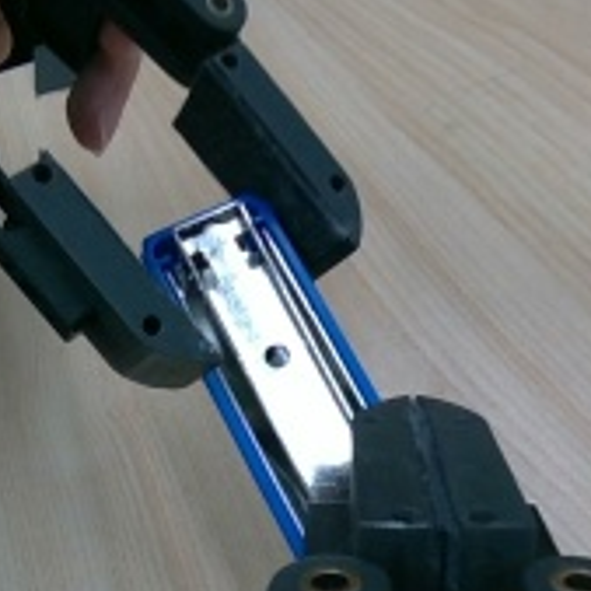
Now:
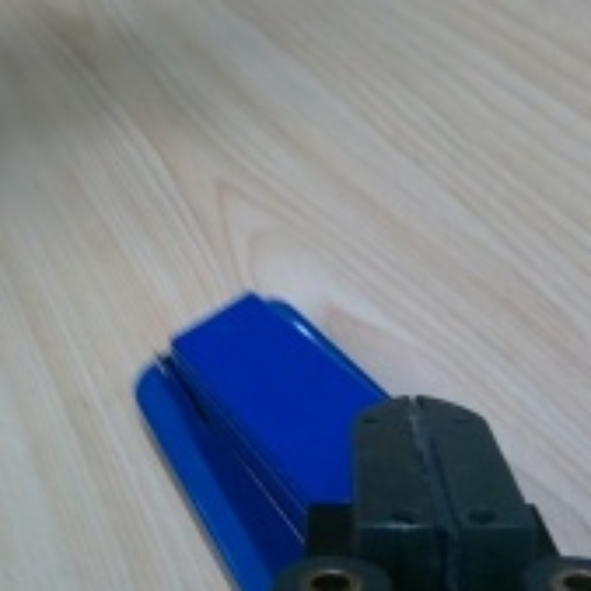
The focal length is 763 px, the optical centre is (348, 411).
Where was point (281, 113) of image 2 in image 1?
[495, 310]
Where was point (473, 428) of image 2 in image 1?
on the gripper
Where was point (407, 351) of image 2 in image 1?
out of view
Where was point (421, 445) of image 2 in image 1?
on the gripper
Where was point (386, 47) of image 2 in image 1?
out of view
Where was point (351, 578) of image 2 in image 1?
on the gripper
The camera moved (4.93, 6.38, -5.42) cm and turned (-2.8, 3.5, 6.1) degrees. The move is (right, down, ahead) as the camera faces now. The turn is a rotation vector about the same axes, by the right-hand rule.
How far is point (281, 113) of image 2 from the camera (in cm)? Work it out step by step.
In image 1: (495, 310)
Lens distortion: small
With the camera's turn undone = (495, 310) rotated by (2.8, -3.5, -6.1) degrees = (435, 260)
Parallax in x = 435 − 281 = 154 px
Pixels from centre = 435 − 348 = 87 px
Depth = (focal length × move right − pixels from centre × move ahead) / parallax = (763 × 4.93 − 87 × (-5.42)) / 154 = (3761.59 − (-471.54)) / 154 = 4233.13 / 154 = 27.5 cm
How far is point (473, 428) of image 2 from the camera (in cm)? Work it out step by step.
In image 1: it moves with the camera, so can't triangulate
Depth ≈ 10.5 cm
